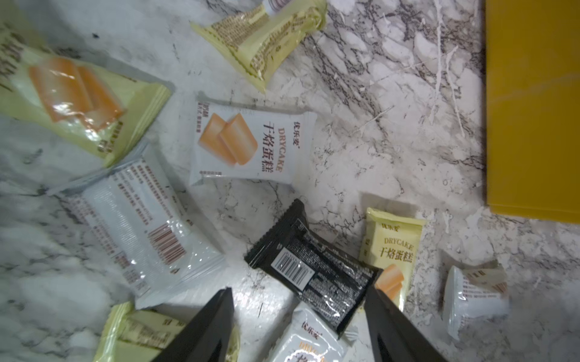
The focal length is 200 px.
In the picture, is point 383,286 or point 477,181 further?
point 477,181

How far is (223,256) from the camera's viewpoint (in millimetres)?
130

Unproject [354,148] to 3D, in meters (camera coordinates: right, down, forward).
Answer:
(0.046, -0.027, 0.161)

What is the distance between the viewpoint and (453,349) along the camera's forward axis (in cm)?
19.0

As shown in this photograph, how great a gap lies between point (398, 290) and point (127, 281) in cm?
17.9

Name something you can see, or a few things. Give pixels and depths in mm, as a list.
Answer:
- black pkt (313, 269): 134 mm
- white pkt (250, 140): 127 mm

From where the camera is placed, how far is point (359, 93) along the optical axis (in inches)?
6.36

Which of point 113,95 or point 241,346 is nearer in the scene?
point 113,95

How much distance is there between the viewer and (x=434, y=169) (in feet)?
0.593

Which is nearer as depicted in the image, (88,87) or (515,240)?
(88,87)

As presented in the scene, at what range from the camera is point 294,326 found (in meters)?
0.138

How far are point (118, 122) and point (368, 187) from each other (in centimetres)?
16.5

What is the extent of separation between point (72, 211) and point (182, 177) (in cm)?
6.1

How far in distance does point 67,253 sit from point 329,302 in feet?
0.521

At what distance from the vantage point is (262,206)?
0.471 feet

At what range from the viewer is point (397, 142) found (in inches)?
6.72

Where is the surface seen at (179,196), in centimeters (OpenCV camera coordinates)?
(-7.5, 0.8, 13.1)

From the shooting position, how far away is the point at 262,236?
14.3cm
